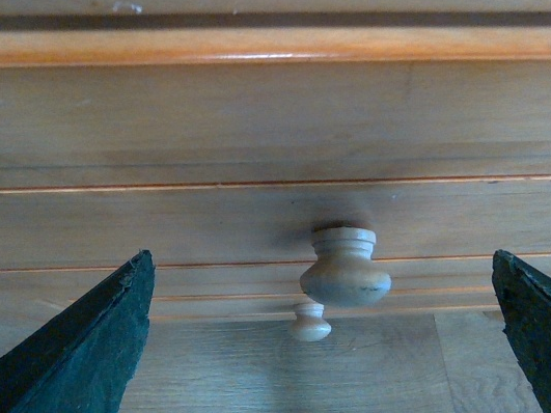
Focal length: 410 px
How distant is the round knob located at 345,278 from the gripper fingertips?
The round knob located at 345,278 is 12 mm away.
